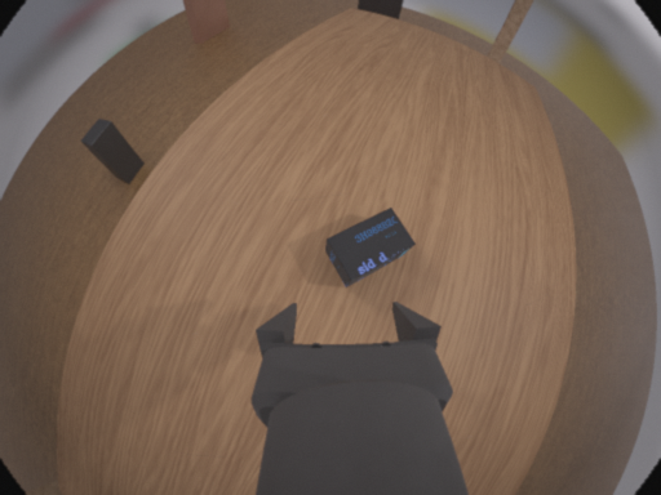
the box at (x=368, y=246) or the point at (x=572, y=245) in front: box at (x=368, y=246)
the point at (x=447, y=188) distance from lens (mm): 306
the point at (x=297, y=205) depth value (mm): 282
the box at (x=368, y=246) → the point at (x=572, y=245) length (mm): 427
